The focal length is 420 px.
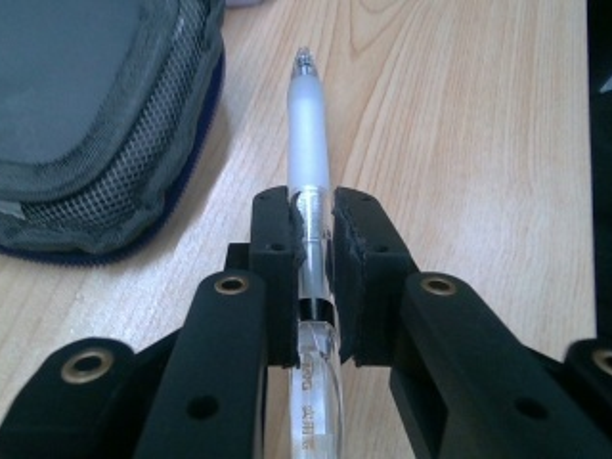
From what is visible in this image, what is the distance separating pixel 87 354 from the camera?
0.199 ft

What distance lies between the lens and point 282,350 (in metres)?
0.084

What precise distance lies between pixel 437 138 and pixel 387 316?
0.099 metres

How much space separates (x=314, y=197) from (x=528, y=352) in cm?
6.6

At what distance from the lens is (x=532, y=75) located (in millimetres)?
185

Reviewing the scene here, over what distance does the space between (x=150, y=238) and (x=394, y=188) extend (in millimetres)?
85

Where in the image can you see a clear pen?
(306,134)

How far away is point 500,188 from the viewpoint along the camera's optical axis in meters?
0.155

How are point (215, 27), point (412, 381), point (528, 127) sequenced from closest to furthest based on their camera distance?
point (412, 381), point (215, 27), point (528, 127)

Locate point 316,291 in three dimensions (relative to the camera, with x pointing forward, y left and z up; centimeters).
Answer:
(9.9, -0.2, -1.5)

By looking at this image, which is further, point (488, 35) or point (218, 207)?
point (488, 35)

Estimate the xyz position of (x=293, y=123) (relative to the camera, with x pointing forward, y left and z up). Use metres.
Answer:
(0.142, 0.004, 0.036)

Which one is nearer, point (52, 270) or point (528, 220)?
point (52, 270)

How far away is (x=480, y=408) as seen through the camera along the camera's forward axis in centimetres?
5.3

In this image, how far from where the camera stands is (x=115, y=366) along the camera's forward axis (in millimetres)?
59

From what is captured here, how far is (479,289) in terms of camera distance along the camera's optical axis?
0.447 feet

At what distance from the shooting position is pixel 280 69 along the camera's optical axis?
6.58 inches
